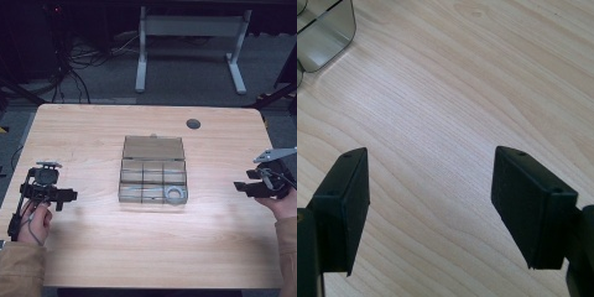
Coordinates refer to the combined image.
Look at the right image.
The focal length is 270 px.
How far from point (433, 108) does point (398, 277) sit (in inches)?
5.01

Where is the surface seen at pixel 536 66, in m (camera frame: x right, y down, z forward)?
(0.079, -0.073, 0.251)

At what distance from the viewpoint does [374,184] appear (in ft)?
0.617

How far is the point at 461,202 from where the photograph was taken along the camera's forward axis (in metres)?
0.194

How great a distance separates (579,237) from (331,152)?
169 mm

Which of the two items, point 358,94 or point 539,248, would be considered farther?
point 358,94

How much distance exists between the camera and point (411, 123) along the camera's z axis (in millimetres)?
211

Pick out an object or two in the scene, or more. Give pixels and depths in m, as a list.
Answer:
- box [326, 37]: 0.196 m

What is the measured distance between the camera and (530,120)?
228 millimetres

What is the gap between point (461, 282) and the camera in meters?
0.175

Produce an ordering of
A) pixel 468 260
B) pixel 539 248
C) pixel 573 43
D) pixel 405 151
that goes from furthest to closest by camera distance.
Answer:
pixel 573 43, pixel 405 151, pixel 468 260, pixel 539 248

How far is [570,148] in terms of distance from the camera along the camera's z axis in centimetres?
22.5

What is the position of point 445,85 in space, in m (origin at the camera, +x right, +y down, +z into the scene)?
(-0.001, -0.053, 0.228)

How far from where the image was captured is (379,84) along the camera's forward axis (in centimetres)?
21.9

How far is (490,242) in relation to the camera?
0.188 m

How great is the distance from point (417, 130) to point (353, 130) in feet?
0.163

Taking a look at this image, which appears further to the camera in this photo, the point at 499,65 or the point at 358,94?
the point at 499,65

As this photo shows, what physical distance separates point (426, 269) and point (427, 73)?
0.503 feet
